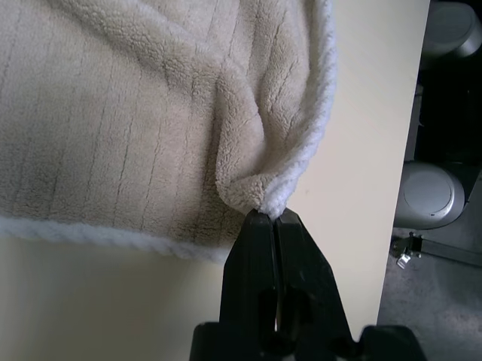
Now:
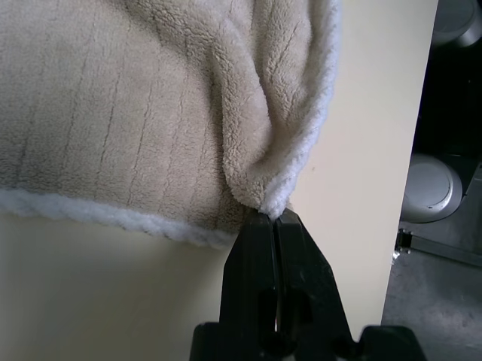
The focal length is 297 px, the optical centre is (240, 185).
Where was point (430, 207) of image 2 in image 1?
[432, 215]
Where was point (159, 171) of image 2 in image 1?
[168, 200]
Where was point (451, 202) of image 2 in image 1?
[453, 209]
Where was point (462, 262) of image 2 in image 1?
[476, 265]
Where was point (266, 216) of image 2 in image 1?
on the gripper
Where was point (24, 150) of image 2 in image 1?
[54, 186]
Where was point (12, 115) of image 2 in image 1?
[45, 157]
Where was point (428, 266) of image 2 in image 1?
[440, 270]
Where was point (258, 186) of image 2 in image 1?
moved
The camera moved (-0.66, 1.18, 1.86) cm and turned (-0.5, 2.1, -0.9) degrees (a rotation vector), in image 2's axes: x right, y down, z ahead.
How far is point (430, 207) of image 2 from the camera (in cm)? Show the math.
Same point in image 1: (432, 215)
Lens distortion: small
With the camera's turn undone = (432, 215) rotated by (0.5, -2.1, 0.9) degrees = (416, 215)
Parallax in x = 416 − 430 = -14 px
Pixels from centre = 416 − 240 = 176 px
Depth = (focal length × move right − pixels from centre × move ahead) ÷ parallax = (297 × (-0.66) − 176 × 1.86) ÷ (-14) = (-196.02 − 327.36) ÷ (-14) = -523.38 ÷ (-14) = 37.4 cm
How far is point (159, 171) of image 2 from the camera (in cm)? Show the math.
Same point in image 1: (168, 200)
Lens distortion: small
With the camera's turn undone = (168, 200) rotated by (0.5, -2.1, 0.9) degrees = (156, 196)
Parallax in y = 196 − 171 = 25 px
Pixels from centre = 196 − 185 = 11 px
Depth = (focal length × move down − pixels from centre × move ahead) ÷ parallax = (297 × 1.18 − 11 × 1.86) ÷ 25 = (350.46 − 20.46) ÷ 25 = 330 ÷ 25 = 13.2 cm
